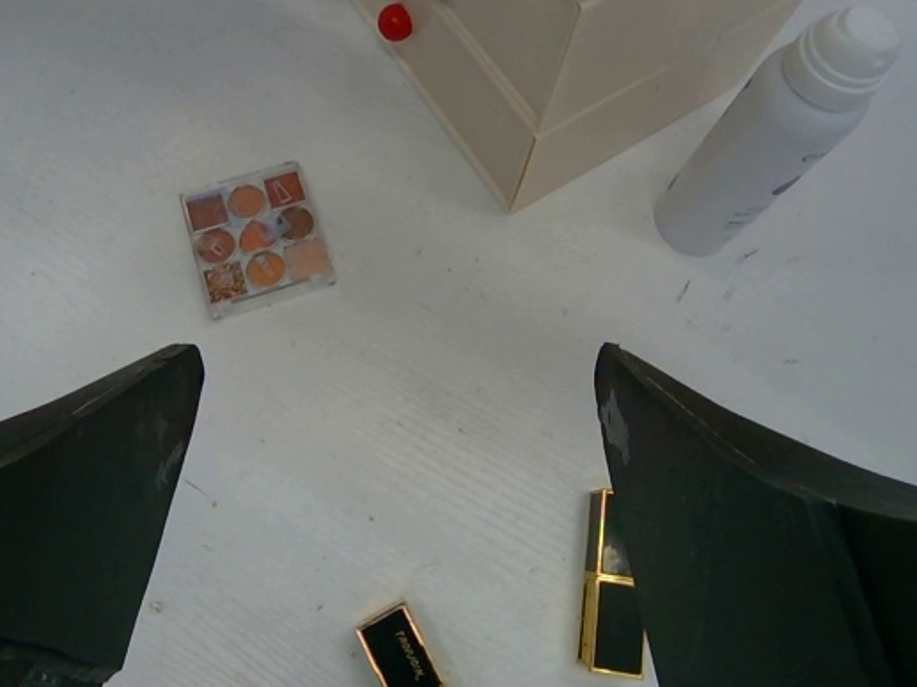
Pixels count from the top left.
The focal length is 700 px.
Operator: So how far away from us is the white bottle in this picture, in mm? Just the number.
Robot: 253
Operator: The small bright palette located at (261, 251) sideways from the fingers: how far, in mm? Just the number. Use signs: + is left.
Robot: +80
Operator: Along the direction of approach, how far does the small bright palette located at (261, 251) lie ahead of the tips, in mm? Just the number.
Robot: 159
Operator: Determine the left-right offset of the white bottle from the fingertips. I need it in mm. Just the number. Count left as positive.
Robot: -145
